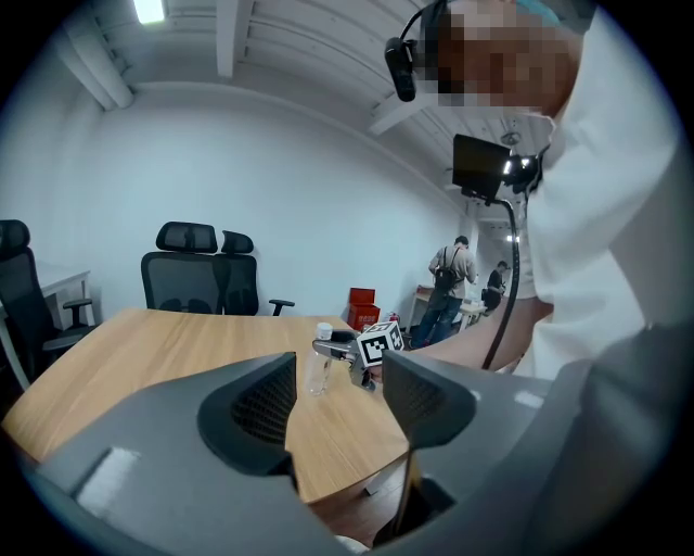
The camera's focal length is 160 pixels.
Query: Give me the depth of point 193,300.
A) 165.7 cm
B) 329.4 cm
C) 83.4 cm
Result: C) 83.4 cm
